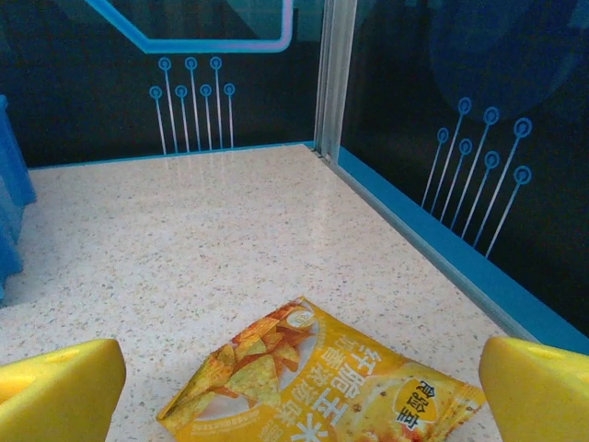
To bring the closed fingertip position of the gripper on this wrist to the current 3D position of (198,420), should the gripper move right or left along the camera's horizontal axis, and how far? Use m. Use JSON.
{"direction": "left", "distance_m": 0.055}

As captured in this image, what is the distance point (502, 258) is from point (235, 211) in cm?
29.2

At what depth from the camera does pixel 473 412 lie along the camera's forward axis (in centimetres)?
19.4

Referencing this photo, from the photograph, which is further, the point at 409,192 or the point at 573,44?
the point at 409,192

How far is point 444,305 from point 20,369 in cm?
30.3

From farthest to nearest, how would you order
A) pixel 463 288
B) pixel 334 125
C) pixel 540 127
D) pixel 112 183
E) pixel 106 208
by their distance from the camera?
pixel 334 125 > pixel 112 183 > pixel 106 208 > pixel 463 288 > pixel 540 127

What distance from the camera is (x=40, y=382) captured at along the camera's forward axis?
2.68 inches

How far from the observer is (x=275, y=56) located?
22.37 inches

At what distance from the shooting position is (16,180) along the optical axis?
0.390 meters

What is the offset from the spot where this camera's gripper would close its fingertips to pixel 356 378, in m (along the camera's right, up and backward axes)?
(0.035, -0.056, -0.119)

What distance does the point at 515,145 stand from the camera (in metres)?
0.331

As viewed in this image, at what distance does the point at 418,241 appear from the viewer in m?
0.417

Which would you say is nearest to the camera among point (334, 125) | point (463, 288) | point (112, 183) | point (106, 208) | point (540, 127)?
point (540, 127)

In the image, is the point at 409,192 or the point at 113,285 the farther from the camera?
the point at 409,192

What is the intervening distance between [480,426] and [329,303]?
0.439 feet

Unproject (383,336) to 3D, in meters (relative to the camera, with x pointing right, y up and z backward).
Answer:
(0.067, -0.086, -0.277)

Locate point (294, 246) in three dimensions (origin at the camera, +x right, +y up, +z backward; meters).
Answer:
(-0.001, -0.022, -0.370)

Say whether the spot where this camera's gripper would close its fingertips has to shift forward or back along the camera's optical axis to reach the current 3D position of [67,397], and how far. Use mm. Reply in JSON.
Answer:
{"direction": "back", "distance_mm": 21}

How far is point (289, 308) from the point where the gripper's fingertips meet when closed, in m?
0.187

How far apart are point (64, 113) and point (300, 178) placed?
0.345 metres

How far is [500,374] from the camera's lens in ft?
0.281

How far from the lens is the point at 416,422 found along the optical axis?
0.616ft

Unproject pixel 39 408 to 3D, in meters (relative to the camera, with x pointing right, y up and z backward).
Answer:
(-0.047, -0.033, -0.065)

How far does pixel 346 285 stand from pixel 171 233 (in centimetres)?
19.0

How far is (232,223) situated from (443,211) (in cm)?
25.2

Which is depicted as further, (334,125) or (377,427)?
(334,125)

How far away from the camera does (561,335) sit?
0.307m
